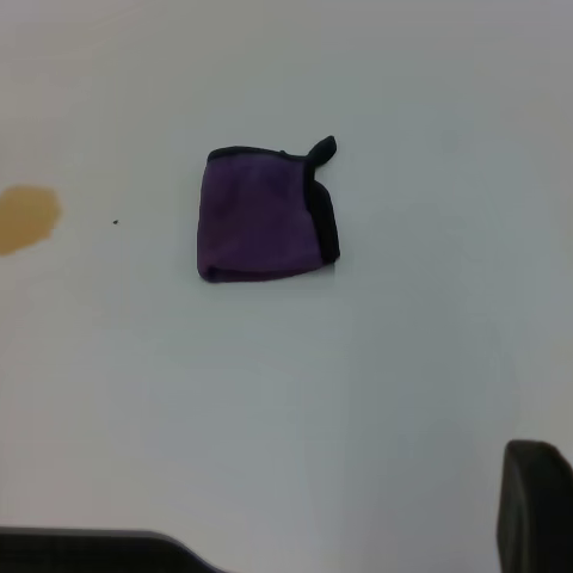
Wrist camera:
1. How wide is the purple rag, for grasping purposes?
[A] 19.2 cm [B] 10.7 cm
B
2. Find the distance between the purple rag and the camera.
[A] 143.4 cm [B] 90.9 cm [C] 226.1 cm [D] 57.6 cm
D
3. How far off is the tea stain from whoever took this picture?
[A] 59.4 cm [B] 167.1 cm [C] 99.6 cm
A
